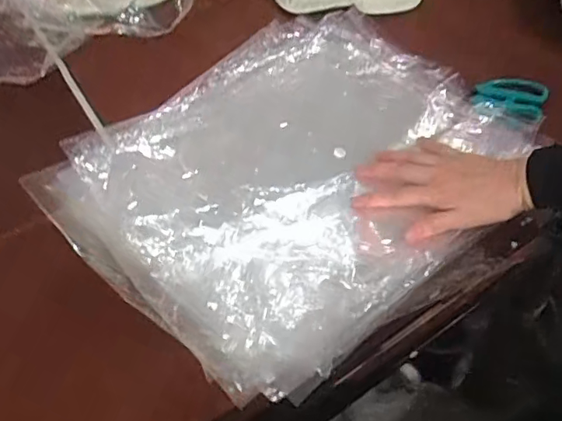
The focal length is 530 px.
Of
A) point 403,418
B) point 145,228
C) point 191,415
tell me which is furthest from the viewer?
point 403,418

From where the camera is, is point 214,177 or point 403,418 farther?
point 403,418

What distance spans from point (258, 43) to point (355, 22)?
0.132 meters

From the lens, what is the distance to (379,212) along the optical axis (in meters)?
0.525

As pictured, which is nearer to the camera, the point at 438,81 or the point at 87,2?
the point at 438,81

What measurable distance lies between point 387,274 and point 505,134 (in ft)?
0.772

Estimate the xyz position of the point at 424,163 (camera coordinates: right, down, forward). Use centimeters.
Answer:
(14.8, -4.8, 53.6)

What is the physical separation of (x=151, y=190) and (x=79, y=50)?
399 mm

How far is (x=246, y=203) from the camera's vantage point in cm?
52.0

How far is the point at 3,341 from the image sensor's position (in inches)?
20.10

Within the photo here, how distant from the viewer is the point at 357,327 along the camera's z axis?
1.449 ft

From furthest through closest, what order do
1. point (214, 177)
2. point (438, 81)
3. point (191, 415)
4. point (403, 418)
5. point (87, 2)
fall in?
1. point (403, 418)
2. point (87, 2)
3. point (438, 81)
4. point (214, 177)
5. point (191, 415)

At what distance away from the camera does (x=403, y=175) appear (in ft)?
1.758

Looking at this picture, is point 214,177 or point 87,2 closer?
point 214,177

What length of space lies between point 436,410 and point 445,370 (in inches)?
4.40

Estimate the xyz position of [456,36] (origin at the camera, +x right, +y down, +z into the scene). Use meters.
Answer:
(0.304, -0.301, 0.901)

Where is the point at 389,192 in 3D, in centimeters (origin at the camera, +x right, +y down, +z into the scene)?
(11.2, -1.9, 53.4)

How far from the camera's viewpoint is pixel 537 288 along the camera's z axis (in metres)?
0.778

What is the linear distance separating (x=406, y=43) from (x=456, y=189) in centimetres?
49.1

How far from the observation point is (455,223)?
0.492m

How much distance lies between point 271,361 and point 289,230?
0.133 m

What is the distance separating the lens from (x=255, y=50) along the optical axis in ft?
2.304

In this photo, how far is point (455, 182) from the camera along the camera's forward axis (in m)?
0.501
